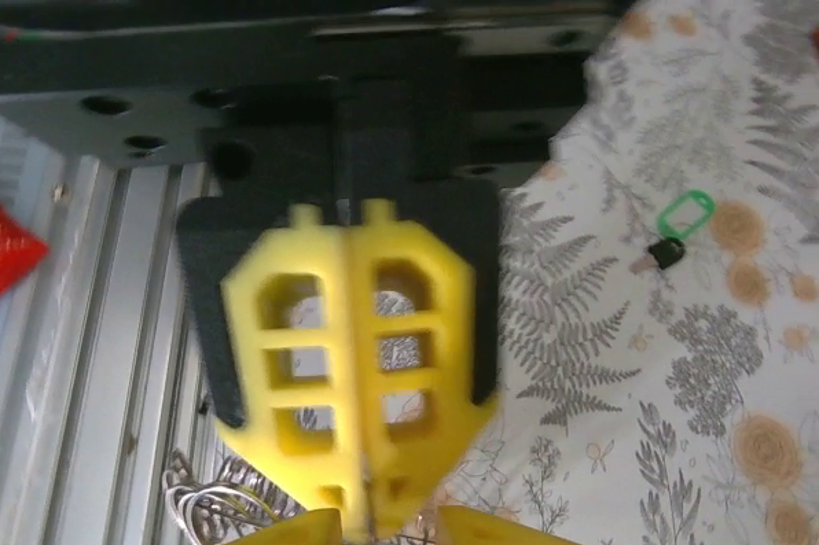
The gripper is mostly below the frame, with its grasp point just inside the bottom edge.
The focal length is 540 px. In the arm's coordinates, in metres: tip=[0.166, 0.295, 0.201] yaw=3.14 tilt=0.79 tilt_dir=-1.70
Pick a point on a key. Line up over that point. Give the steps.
Key: at (668, 250)
Going straight down, the gripper lands at: (384, 532)
Gap right in the image ≈ 0.205 m
Gap up in the image ≈ 0.158 m
Image right, in the arm's axes = (cos(yaw), sin(yaw)) = (cos(3.14), sin(3.14)) = (-1.000, 0.002)
Image up, in the arm's axes = (-sin(yaw), cos(yaw)) = (-0.002, -1.000)
Move = gap right * image right + gap up * image up = 0.205 * (-1.000, 0.002) + 0.158 * (-0.002, -1.000) = (-0.205, -0.158) m
Target = tip + move = (0.166, 0.295) + (-0.205, -0.158) = (-0.039, 0.137) m
Distance to move = sqrt((-0.205)^2 + (-0.158)^2) = 0.259 m
Already lined up (within 0.02 m)? 0.259 >= 0.02, so no
